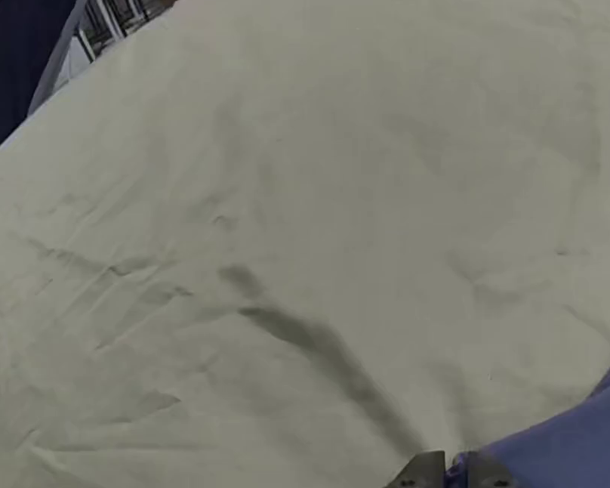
Q1. What's the camera-distance offset of the point at <340, 4> beyond the point at <269, 146>?
A1. 15.2 centimeters

Q2. distance camera the point at <499, 229>
A2. 15.2 centimeters

Q3. Say which is more distant from the camera: the point at <438, 186> or the point at <113, 168>.
A3. The point at <113, 168>

Q4. What distance is the point at <237, 218> from the camera at?
A4. 20.5 centimeters

Q5. please estimate depth for the point at <267, 161>
A5. 22.9 centimeters

Q6. What distance is there between the point at <267, 161> and the point at <499, 229>?
A6. 12.8 centimeters

